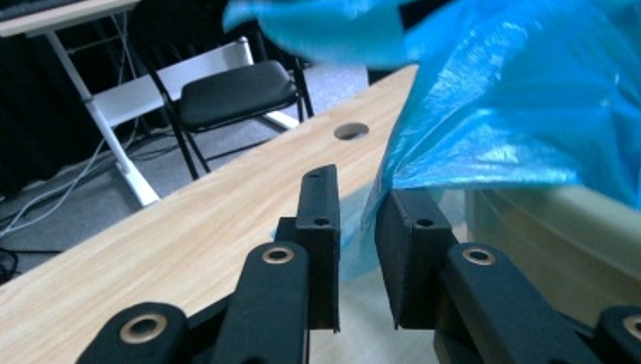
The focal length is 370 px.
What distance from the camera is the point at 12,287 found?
384 mm

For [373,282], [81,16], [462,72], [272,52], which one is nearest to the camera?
[462,72]

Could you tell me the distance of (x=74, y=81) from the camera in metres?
1.48

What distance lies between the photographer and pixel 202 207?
441mm

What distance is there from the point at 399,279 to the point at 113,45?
2.00 m

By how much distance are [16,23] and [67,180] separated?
89.8cm

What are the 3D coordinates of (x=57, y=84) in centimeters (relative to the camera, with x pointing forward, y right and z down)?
(169.6, -120.2, -44.5)

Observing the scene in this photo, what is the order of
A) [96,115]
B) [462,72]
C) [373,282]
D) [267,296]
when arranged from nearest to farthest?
1. [267,296]
2. [462,72]
3. [373,282]
4. [96,115]

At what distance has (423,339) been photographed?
26.5 cm

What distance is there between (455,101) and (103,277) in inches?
15.33

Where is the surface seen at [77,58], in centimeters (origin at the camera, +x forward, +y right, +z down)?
(163.9, -107.0, -54.3)

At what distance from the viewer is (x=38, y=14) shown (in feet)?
3.73

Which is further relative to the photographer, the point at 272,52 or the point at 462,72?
the point at 272,52

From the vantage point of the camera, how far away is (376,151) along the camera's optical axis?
476 mm

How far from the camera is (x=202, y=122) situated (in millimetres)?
1088

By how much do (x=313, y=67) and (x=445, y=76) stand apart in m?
2.52

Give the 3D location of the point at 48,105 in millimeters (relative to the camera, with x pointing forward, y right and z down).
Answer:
(1711, -1252, -355)

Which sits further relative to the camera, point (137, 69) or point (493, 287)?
point (137, 69)

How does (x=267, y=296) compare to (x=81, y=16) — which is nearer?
(x=267, y=296)

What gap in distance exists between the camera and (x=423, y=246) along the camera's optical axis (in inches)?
3.02

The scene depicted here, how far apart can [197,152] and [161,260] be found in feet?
3.60

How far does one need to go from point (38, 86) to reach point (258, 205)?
1777mm

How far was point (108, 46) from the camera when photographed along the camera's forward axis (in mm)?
1694
